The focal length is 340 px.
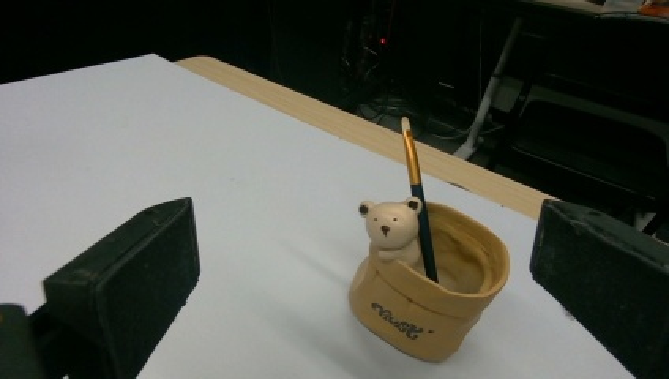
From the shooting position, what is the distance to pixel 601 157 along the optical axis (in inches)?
35.27

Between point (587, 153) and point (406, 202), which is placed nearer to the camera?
point (406, 202)

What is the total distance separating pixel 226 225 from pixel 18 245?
154 millimetres

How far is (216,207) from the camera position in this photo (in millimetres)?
315

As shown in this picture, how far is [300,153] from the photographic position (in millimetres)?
395

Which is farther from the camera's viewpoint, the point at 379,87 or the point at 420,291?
the point at 379,87

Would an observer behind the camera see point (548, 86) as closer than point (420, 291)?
No

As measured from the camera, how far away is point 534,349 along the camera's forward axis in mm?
234

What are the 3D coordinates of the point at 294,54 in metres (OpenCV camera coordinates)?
(-0.178, -0.622, 1.569)

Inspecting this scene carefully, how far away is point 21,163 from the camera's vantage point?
1.104ft

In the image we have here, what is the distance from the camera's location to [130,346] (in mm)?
61

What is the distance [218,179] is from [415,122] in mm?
1709

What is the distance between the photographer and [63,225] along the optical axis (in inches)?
11.08

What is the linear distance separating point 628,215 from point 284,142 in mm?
1529

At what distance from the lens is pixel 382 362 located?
219 mm

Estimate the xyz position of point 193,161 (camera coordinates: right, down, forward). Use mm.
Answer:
(-149, -30, 365)

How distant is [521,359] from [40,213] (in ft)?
1.28

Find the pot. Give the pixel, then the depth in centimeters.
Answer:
(429,292), 17.9 centimeters
